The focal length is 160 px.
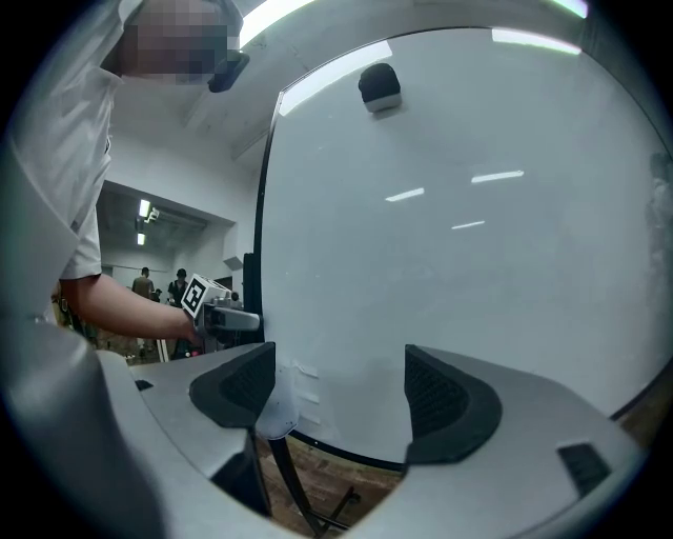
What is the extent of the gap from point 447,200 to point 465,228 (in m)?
0.032

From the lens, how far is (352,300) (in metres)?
0.165

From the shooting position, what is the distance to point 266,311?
22.7 cm

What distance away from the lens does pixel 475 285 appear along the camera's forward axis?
11.2 cm

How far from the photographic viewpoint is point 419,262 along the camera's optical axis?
0.138m

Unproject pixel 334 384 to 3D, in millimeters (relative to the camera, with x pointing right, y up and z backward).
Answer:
(-3, -136, -162)

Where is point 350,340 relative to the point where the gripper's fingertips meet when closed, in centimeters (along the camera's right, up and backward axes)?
(2.1, -2.4, -5.4)

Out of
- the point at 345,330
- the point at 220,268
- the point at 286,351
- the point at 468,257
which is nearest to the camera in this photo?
the point at 468,257

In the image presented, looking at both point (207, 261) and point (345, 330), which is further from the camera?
point (207, 261)

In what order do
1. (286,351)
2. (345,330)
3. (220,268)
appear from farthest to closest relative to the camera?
(220,268) → (286,351) → (345,330)

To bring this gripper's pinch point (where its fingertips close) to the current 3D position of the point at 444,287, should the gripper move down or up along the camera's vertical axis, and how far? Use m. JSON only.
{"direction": "up", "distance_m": 0.036}

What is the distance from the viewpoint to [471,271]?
0.376ft

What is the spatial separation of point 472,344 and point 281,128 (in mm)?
488

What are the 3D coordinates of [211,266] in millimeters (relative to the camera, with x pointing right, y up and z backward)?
(-2607, 28, -2806)

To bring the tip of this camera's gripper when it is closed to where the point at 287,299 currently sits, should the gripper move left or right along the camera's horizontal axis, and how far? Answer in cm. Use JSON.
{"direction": "left", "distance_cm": 6.1}

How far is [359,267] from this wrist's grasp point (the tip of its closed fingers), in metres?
0.085

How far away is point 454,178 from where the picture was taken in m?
0.125

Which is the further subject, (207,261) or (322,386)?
(207,261)

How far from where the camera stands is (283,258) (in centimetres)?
22.0

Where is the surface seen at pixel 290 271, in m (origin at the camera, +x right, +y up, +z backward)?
(-0.063, -0.004, -0.210)

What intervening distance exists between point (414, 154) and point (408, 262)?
0.124 m

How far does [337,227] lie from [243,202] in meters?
2.679

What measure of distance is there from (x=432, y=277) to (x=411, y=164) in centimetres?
12.2

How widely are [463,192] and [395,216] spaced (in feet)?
0.236

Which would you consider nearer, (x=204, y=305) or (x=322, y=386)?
(x=322, y=386)

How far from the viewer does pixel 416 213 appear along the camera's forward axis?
142 millimetres

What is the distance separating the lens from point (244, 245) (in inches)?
82.71
